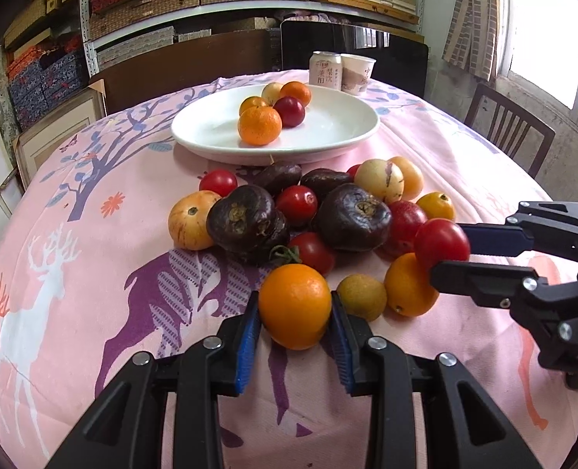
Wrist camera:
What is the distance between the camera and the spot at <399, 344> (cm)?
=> Estimated at 11.7 centimeters.
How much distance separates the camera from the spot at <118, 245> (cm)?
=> It's about 16.2 centimeters away.
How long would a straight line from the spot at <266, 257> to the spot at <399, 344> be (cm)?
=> Straight line: 9.5 centimeters.
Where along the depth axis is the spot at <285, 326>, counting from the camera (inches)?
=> About 3.7 inches.
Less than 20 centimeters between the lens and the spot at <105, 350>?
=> yep
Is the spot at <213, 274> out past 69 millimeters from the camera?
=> yep
